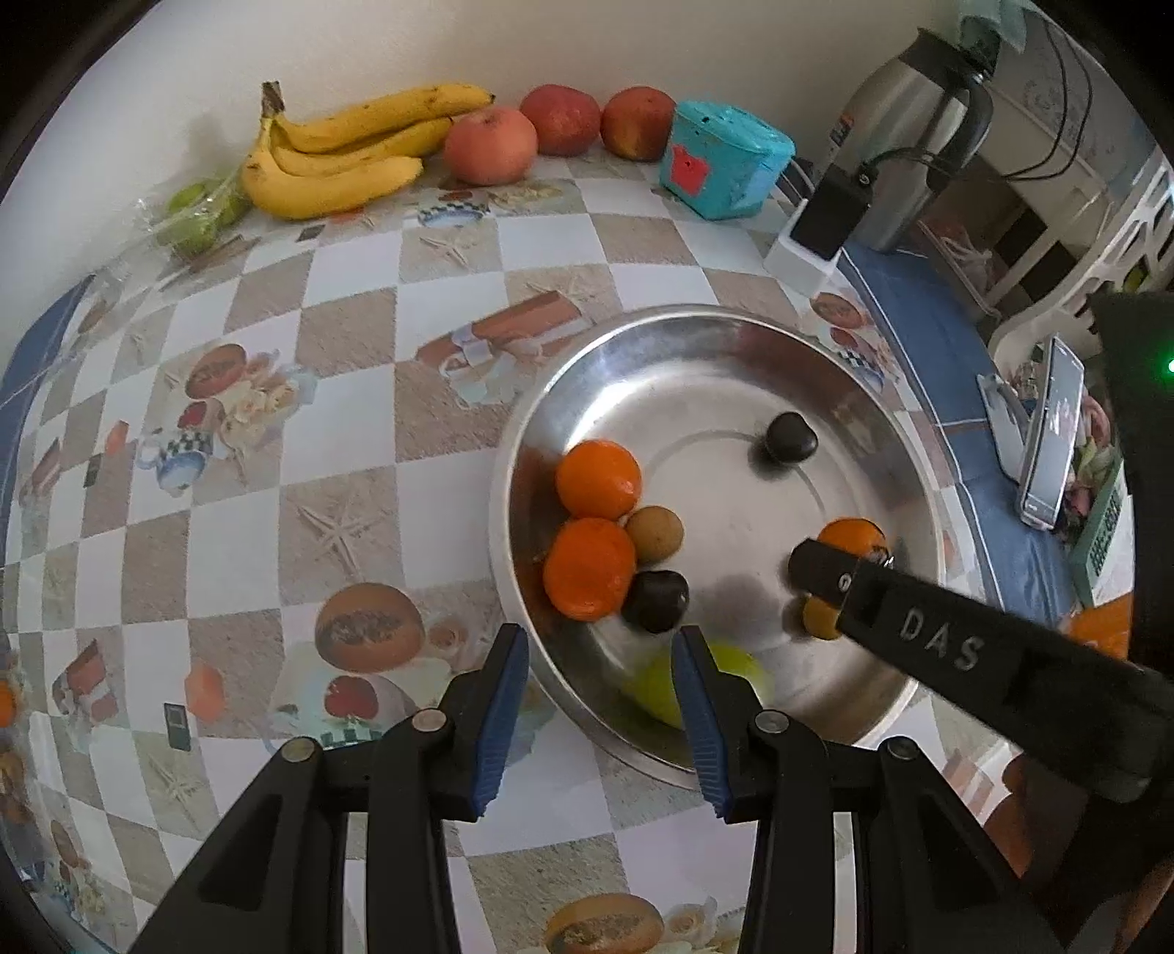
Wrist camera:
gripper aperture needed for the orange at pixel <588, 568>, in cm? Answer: 3.3 centimetres
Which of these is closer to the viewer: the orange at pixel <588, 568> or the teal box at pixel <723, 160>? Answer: The orange
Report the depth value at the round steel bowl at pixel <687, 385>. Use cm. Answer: 23.5 centimetres
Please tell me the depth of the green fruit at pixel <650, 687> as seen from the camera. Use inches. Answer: 6.9 inches
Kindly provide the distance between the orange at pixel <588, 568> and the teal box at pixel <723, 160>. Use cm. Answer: 30.6 centimetres
